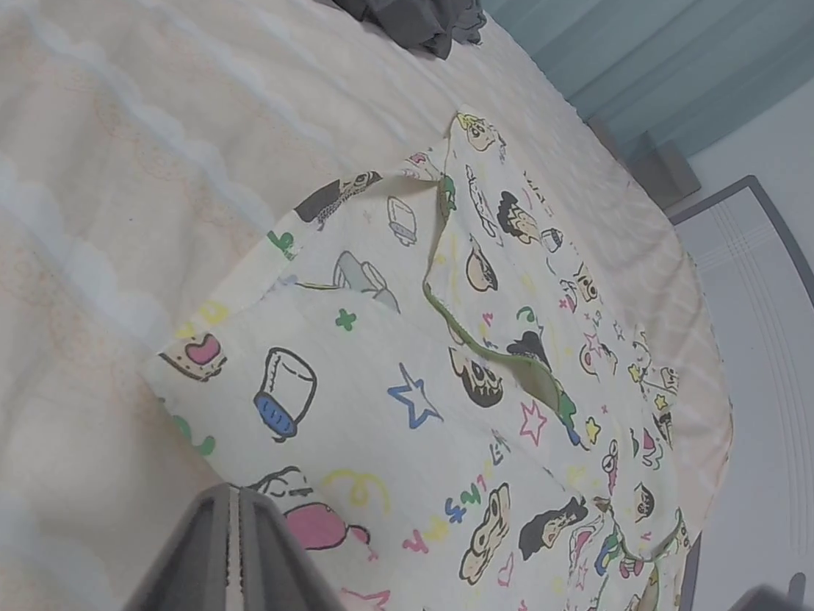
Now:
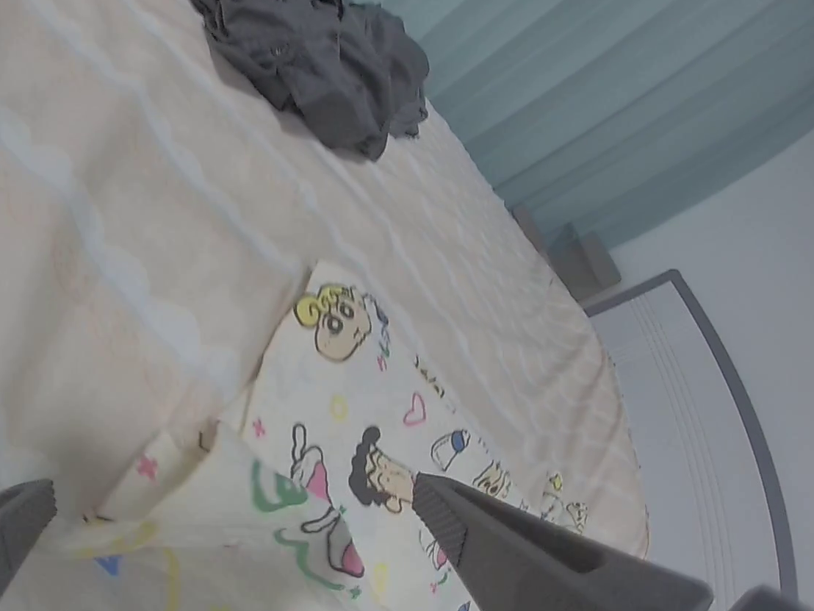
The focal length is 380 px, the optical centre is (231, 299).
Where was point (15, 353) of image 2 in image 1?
[237, 147]
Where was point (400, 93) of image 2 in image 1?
[457, 2]
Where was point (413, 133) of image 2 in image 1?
[475, 40]
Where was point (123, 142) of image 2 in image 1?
[263, 39]
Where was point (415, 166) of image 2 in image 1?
[481, 67]
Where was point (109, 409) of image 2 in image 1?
[298, 185]
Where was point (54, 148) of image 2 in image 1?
[223, 41]
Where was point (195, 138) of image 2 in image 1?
[307, 38]
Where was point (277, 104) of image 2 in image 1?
[357, 16]
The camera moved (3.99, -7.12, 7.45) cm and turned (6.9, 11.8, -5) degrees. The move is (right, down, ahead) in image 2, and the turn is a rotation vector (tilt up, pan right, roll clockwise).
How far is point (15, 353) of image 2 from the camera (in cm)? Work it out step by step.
In image 1: (237, 147)
Lens distortion: too large to triangulate
Depth by eye ≈ 11.2 cm
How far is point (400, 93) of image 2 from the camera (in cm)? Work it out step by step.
In image 1: (457, 2)
Lens distortion: too large to triangulate
Depth by eye ≈ 42.0 cm
